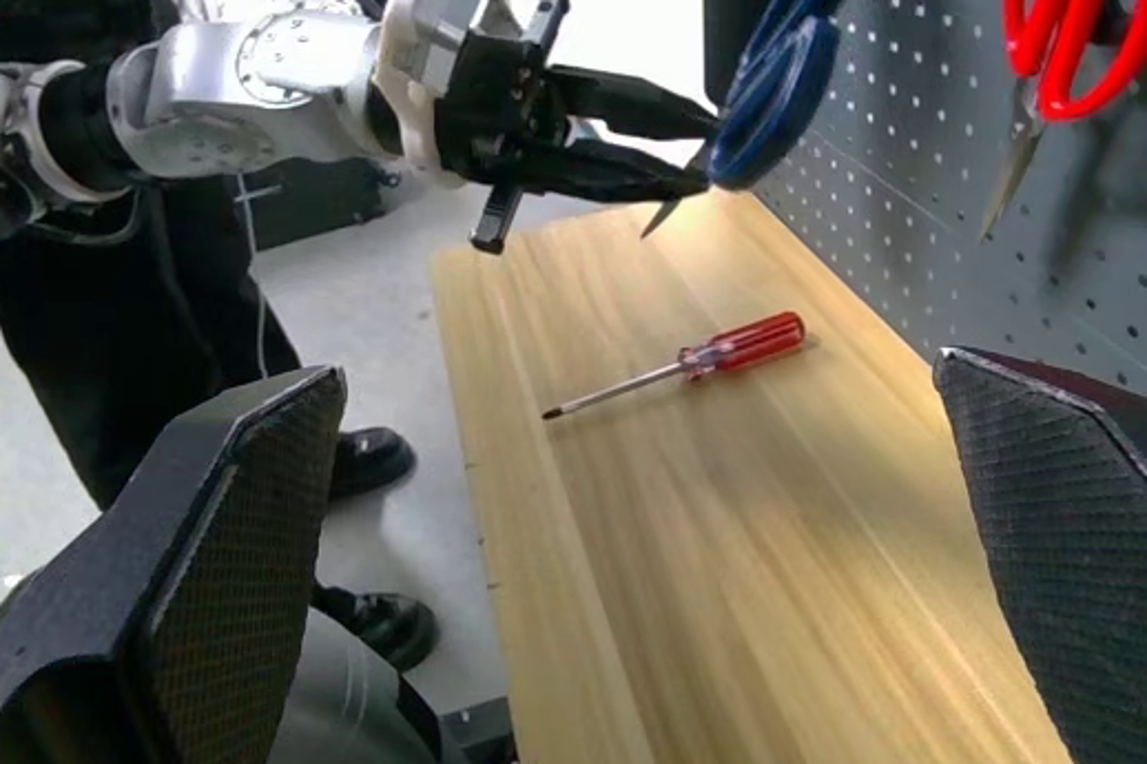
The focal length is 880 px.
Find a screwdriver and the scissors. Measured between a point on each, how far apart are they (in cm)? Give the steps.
Screwdriver: pixel (776, 335), depth ≈ 56.8 cm
Scissors: pixel (1050, 36), depth ≈ 31.1 cm
Offset in the image plane ≈ 11.4 cm
Depth offset = 56.8 - 31.1 = 25.7 cm
Total distance = sqrt(offset in the image plane^2 + depth offset^2) = sqrt(11.4^2 + 25.7^2) = 28.1 cm
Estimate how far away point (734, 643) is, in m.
0.399
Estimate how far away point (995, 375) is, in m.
0.091
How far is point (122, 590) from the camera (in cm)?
6.0
